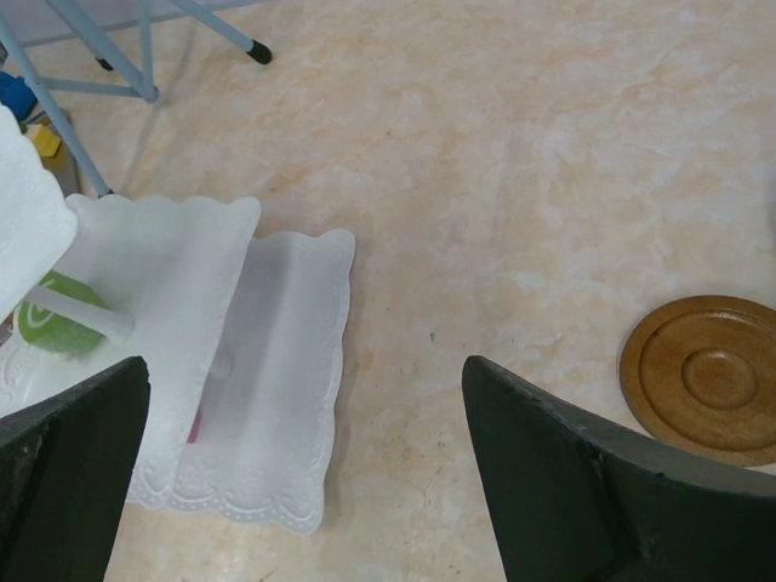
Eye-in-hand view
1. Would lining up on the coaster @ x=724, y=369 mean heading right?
yes
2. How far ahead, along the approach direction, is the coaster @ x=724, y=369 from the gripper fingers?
about 0.097 m
